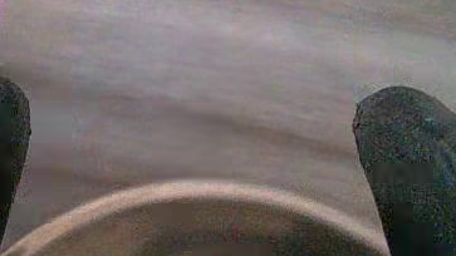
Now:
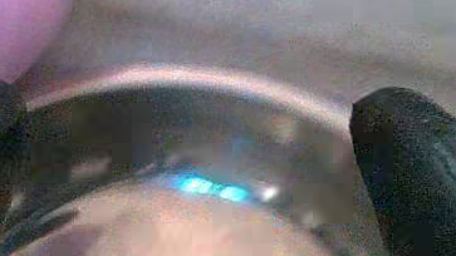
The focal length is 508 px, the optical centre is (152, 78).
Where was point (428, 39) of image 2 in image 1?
[259, 100]
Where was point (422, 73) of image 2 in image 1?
[255, 126]
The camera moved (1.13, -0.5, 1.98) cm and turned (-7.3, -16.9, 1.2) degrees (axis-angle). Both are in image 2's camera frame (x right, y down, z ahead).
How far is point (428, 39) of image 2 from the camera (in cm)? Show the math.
In image 1: (259, 100)
Lens distortion: small
Without the rotation = (259, 100) rotated by (7.3, 16.9, -1.2) degrees = (432, 29)
Shift in y = 29 - 39 = -10 px
Pixels from centre = 29 - 78 = -49 px
Depth = (focal length · move down - pixels from centre · move ahead) / shift = (508 · (-0.5) - (-49) · 1.98) / (-10) = (-254 - (-97.02)) / (-10) = -156.98 / (-10) = 15.7 cm
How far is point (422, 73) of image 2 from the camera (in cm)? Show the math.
In image 1: (255, 126)
Lens distortion: small
Without the rotation = (255, 126) rotated by (7.3, 16.9, -1.2) degrees = (426, 58)
Shift in y = 58 - 73 = -15 px
Pixels from centre = 58 - 78 = -20 px
Depth = (focal length · move down - pixels from centre · move ahead) / shift = (508 · (-0.5) - (-20) · 1.98) / (-15) = (-254 - (-39.6)) / (-15) = -214.4 / (-15) = 14.3 cm
